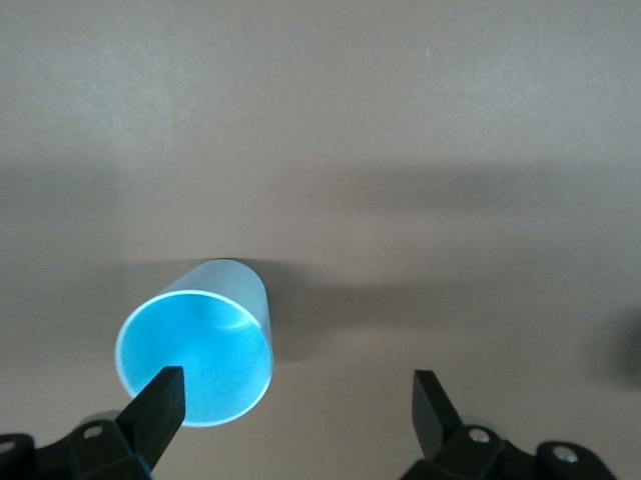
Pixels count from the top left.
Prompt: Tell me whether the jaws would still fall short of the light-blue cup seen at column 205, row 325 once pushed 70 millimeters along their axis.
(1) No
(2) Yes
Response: 2

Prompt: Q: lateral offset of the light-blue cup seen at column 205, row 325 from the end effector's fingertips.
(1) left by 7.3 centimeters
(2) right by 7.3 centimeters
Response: 1

